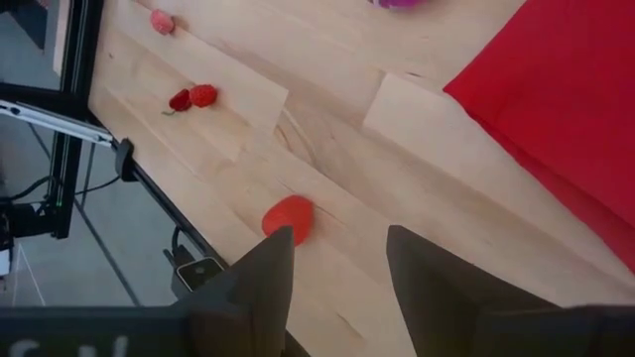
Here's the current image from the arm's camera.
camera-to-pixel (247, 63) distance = 31 cm
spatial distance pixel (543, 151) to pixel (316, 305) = 21 cm
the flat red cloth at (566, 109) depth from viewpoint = 15 cm
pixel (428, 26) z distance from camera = 21 cm
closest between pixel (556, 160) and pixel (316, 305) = pixel (556, 160)
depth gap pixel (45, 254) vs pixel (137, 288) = 116 cm
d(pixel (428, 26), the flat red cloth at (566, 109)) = 10 cm
